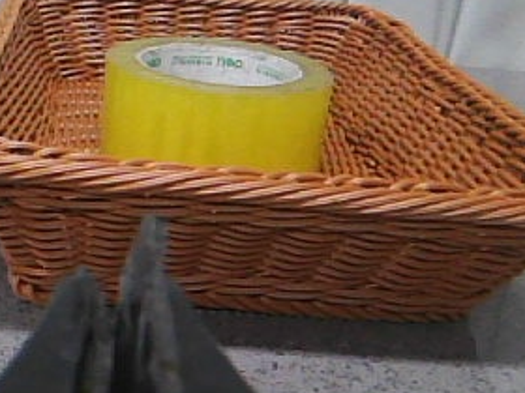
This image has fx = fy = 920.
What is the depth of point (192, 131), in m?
0.405
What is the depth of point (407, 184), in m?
0.300
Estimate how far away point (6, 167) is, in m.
0.287
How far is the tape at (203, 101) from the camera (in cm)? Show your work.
Actual size ≈ 10.3 cm
Opposite edges: (105, 93), (327, 112)
Apparent size = √((327 - 105)² + (112 - 93)²) = 223 px
Distance = focal length · actual size / apparent size = 920 · 10.3 / 223 = 42.5 cm
